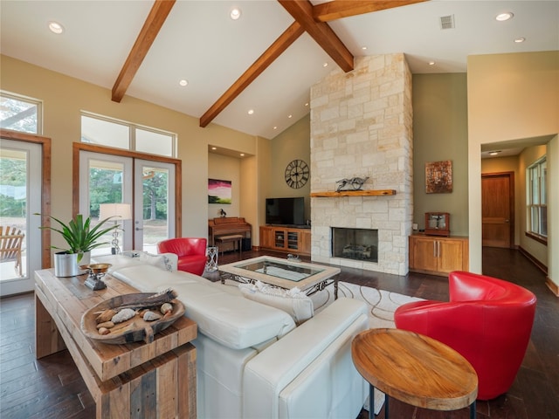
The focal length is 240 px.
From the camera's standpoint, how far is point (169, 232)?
215 inches

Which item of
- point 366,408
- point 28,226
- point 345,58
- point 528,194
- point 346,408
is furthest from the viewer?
point 528,194

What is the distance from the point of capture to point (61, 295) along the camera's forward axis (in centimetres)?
152

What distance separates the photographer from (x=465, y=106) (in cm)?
483

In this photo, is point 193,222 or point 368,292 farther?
point 193,222

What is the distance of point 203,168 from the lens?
5.99 metres

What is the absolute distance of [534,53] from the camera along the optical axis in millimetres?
3562

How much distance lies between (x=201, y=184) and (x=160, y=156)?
1.12 meters

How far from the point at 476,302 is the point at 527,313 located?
313 millimetres

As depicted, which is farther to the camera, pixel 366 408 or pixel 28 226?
pixel 28 226

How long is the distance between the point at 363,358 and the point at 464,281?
161 cm

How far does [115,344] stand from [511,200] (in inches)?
357

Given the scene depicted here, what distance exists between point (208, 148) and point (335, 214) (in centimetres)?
367

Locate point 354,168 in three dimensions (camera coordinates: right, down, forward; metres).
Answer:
(1.59, -0.87, 5.21)

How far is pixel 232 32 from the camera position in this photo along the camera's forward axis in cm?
401

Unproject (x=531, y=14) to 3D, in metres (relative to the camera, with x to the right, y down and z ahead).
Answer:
(3.19, -2.47, 3.09)

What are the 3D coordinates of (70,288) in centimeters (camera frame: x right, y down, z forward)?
(-143, 54, 167)

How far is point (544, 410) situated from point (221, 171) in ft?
23.4

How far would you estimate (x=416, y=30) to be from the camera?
3.93m

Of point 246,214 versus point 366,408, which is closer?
point 366,408

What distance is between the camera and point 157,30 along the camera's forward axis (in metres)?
3.42

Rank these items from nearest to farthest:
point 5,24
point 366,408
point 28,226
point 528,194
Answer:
point 366,408 → point 5,24 → point 28,226 → point 528,194

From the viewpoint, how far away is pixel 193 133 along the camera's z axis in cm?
582
